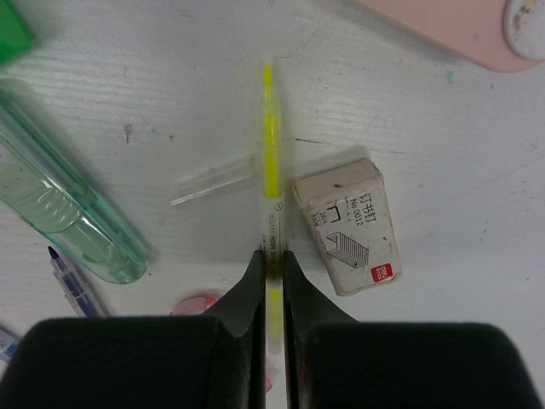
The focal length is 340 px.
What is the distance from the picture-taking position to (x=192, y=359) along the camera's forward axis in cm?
3.2

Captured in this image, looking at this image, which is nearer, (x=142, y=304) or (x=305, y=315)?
(x=305, y=315)

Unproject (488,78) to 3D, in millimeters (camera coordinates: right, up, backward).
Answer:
(72, 45, -114)

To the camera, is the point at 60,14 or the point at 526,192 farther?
the point at 526,192

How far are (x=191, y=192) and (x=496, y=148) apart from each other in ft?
0.394

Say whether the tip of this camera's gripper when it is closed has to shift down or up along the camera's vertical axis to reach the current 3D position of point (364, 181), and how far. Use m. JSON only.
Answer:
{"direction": "up", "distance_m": 0.028}

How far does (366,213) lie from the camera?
0.123 meters

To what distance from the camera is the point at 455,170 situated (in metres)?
0.134

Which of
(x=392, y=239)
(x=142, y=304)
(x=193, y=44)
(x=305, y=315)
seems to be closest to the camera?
(x=305, y=315)

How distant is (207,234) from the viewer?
0.468 ft

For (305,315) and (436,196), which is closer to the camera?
(305,315)

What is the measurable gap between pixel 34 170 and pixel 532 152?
0.183 metres

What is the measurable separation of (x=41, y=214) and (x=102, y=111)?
0.043 meters

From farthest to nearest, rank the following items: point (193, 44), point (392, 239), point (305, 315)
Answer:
point (392, 239), point (193, 44), point (305, 315)

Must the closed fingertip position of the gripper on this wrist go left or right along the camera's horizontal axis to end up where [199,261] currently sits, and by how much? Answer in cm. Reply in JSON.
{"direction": "left", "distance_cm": 3.4}

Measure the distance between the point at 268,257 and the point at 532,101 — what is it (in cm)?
11.6

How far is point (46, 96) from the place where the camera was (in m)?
0.107

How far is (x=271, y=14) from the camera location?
3.88 inches

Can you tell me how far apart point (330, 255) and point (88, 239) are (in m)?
0.093

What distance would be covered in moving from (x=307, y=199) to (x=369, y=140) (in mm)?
32

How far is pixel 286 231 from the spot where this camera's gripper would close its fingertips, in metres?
0.011

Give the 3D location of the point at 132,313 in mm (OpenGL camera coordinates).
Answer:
(-74, -52, -167)

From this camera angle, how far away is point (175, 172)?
0.411 feet

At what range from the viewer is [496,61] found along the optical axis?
0.088m

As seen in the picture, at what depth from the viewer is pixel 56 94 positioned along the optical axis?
107 millimetres

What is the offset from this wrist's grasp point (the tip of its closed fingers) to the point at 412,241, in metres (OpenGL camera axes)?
(0.063, 0.003, -0.004)

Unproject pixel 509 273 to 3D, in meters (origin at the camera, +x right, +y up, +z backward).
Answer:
(0.119, -0.033, -0.171)
